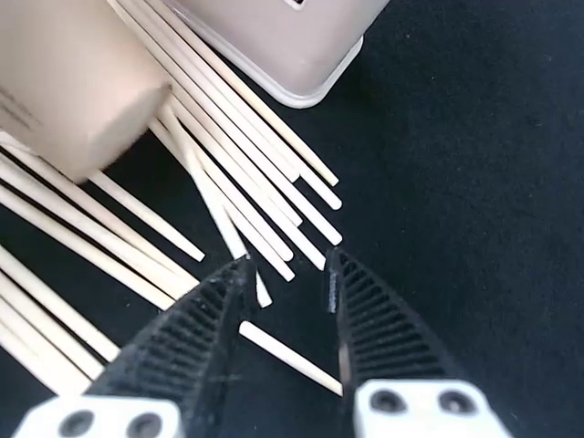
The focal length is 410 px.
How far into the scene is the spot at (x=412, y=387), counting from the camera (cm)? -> 8.0 cm
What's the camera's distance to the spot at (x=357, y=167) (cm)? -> 21.2 cm
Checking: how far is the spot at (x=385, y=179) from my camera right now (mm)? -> 215 mm
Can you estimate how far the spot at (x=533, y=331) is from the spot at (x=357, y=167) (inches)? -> 5.0 in
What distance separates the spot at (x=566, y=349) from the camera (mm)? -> 223 mm
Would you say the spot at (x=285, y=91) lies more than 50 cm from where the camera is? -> no
